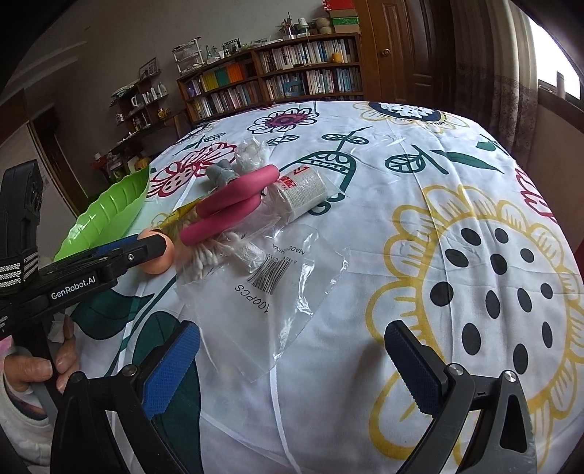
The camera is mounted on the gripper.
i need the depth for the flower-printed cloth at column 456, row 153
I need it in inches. It's about 8.8 in away.
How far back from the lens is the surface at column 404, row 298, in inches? Its depth is about 5.0 in.
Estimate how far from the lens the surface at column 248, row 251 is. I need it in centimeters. Depth: 16.6 cm.
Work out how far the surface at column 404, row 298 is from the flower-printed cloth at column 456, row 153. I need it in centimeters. Somewhere around 24.5 cm.
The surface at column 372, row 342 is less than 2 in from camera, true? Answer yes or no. no
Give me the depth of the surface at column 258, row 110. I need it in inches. Estimated at 19.2 in.
